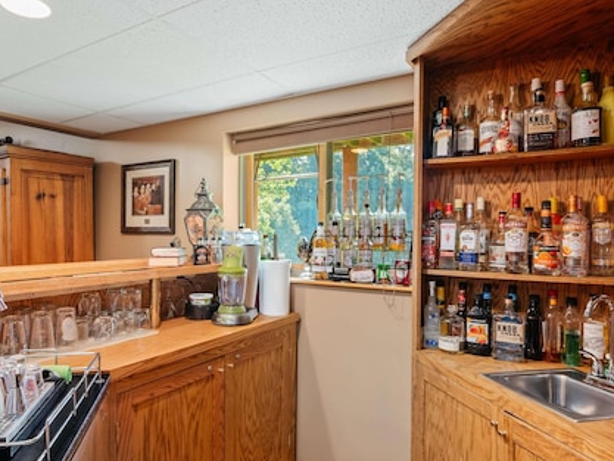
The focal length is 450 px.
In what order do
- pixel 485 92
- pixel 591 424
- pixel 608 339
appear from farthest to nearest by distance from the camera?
pixel 485 92
pixel 608 339
pixel 591 424

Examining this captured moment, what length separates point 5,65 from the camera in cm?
217

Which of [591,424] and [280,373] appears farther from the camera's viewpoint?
[280,373]

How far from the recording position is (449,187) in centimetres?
214

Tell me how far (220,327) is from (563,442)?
146cm

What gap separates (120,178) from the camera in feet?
11.4

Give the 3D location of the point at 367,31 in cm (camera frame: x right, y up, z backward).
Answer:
(24, 82, -189)

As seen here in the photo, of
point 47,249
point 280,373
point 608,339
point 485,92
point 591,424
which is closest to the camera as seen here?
point 591,424

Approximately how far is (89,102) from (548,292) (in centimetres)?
274

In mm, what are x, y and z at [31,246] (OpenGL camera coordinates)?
(-2011, -119, -3118)

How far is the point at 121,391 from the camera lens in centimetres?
153

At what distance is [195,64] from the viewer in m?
2.17

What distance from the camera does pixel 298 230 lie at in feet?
9.33

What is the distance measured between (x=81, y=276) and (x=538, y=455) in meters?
1.75

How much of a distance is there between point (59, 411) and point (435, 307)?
155cm

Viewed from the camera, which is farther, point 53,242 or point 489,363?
point 53,242

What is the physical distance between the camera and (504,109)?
1995 millimetres

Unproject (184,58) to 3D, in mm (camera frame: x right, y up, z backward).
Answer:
(-582, 812, -2096)

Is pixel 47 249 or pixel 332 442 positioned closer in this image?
pixel 332 442

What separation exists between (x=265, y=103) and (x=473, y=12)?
1423 mm

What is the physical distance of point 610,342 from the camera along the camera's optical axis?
1.73 metres

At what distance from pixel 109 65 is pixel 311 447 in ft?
7.65

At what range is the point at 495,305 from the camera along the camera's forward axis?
6.69 ft
